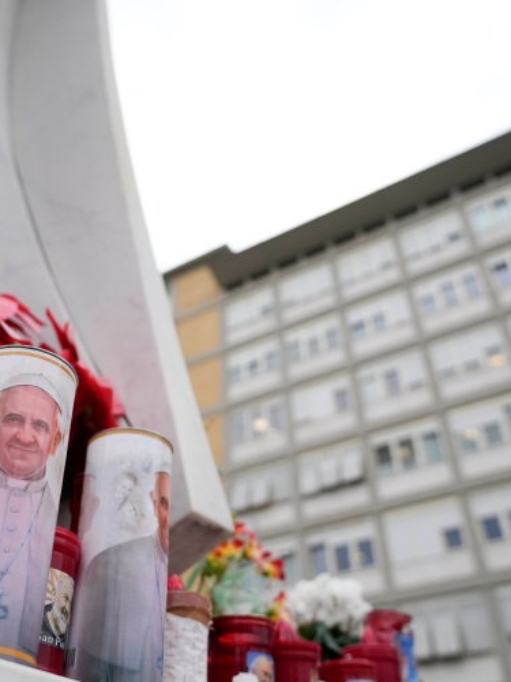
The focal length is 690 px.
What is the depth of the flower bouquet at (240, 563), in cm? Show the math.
Edges: (213, 548), (282, 616)
Actual size ≈ 14.1 cm
Size in pixels = √((282 - 213)² + (616 - 548)²) = 97 px
Distance from the camera = focal length · actual size / size in pixels = 690 · 14.1 / 97 = 100.3 cm
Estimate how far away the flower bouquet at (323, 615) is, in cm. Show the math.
Edges: (303, 579), (338, 656)
Actual size ≈ 13.6 cm
Size in pixels = √((338 - 303)² + (656 - 579)²) = 85 px
Distance from the camera = focal length · actual size / size in pixels = 690 · 13.6 / 85 = 110.4 cm
